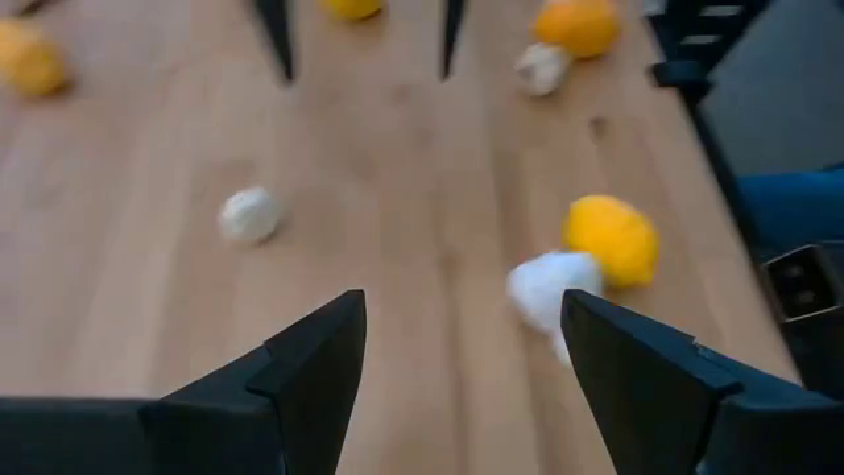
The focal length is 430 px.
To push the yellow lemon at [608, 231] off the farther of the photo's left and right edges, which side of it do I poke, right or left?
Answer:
right
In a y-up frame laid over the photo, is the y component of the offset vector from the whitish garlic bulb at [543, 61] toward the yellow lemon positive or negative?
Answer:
negative
